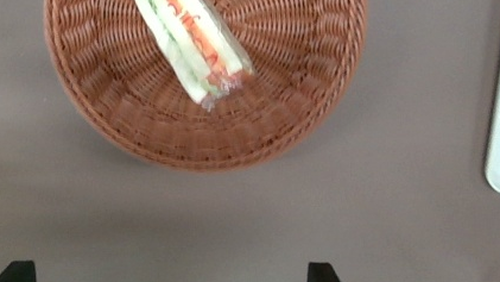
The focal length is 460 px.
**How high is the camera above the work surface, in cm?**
48 cm.

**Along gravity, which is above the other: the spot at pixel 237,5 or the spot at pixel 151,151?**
The spot at pixel 151,151.

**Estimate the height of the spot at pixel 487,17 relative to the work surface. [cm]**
0 cm.

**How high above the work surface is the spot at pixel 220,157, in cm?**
5 cm.

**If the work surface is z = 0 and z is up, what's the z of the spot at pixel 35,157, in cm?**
0 cm.

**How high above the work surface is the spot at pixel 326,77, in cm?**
5 cm.

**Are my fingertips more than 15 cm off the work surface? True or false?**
True.

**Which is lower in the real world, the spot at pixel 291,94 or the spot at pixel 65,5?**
The spot at pixel 291,94.

